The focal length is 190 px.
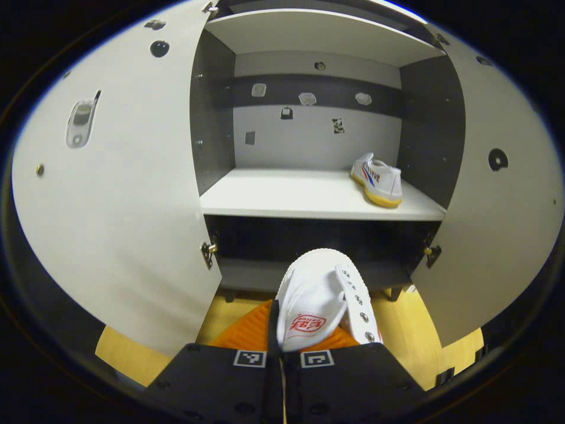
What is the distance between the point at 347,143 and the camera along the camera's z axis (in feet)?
1.55

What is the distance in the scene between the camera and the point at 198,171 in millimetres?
310

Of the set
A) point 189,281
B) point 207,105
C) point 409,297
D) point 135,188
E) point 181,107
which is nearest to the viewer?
point 135,188

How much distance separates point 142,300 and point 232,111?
0.51m

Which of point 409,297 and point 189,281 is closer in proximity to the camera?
point 189,281

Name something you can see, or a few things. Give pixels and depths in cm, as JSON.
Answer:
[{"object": "shoe cabinet", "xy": [213, 118], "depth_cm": 32.9}, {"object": "pale shelf", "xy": [295, 197], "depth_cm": 33.4}]

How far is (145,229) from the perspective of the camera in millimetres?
165

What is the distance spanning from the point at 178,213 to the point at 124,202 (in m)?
0.10

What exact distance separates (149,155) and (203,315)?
12.29 inches

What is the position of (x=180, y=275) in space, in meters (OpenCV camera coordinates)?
(-0.147, 0.104, 0.228)

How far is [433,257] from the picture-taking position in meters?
0.28

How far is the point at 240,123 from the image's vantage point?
0.46 m

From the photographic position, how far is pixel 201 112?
0.28 m

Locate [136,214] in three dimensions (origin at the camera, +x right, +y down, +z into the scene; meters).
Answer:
(-0.149, 0.003, 0.150)

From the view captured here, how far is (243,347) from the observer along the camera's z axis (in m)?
0.07

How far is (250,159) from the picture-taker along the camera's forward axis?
51.3cm

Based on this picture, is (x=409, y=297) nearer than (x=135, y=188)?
No

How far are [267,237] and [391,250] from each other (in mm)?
340
